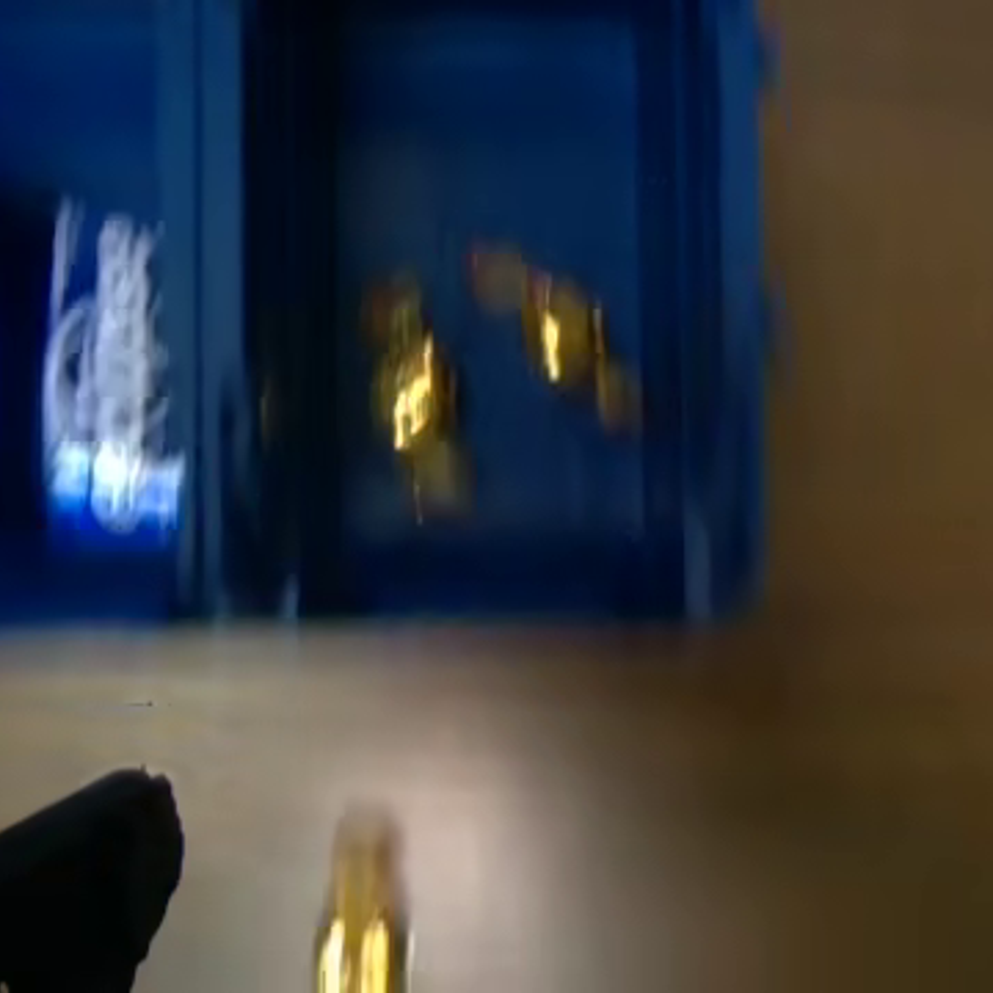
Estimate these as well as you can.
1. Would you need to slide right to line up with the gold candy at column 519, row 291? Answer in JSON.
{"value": false}
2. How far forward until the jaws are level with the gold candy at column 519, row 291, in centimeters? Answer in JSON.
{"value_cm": 16.6}
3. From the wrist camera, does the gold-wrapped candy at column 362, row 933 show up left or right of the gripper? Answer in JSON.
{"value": "left"}
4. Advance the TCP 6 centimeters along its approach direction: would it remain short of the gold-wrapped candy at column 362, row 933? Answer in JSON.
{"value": true}
